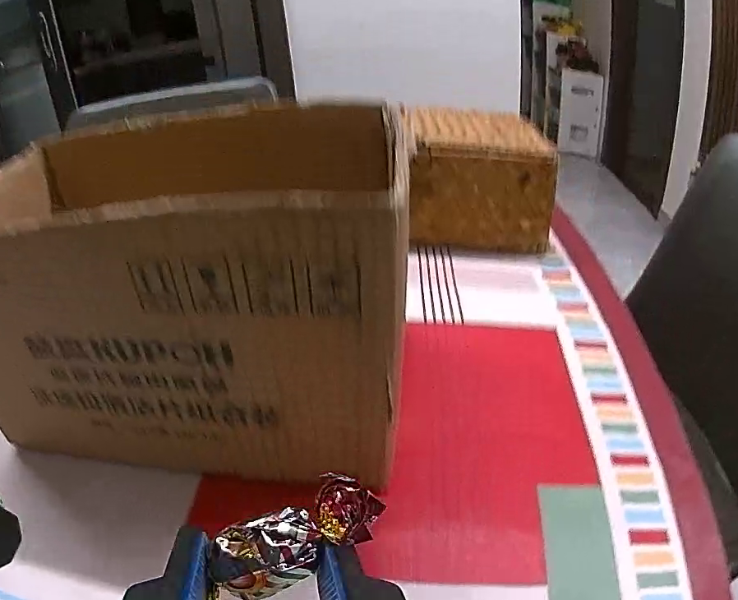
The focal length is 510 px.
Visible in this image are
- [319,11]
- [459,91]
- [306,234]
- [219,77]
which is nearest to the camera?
[306,234]

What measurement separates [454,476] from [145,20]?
379.8 cm

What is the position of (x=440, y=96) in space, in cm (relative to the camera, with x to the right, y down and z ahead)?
(21.3, -55.5, 129.8)

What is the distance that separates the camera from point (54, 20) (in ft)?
3.98

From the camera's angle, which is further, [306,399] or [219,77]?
[219,77]

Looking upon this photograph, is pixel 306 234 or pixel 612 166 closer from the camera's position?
pixel 306 234

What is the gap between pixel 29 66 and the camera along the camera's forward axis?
1300 millimetres

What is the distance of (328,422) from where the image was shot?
20.6 cm

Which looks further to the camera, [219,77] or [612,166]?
[612,166]

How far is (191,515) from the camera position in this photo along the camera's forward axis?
22.1 centimetres

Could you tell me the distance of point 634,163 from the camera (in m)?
2.89

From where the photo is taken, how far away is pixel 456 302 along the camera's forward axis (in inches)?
14.84

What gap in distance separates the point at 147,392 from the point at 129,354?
23mm

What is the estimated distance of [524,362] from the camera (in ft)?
1.06

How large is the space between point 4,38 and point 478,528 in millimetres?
1891

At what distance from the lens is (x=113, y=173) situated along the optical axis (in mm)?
296

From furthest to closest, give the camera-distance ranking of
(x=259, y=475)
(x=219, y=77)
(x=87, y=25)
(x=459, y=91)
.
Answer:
(x=87, y=25) → (x=219, y=77) → (x=459, y=91) → (x=259, y=475)

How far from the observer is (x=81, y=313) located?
18.0 centimetres

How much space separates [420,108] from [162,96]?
1.414ft

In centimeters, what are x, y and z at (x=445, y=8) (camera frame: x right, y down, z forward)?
(23.2, -76.3, 115.8)

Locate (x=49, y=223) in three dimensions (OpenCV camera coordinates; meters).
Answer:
(-0.112, -0.033, 0.156)

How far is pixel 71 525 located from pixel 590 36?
3.94m

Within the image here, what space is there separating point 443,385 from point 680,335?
1.719 ft
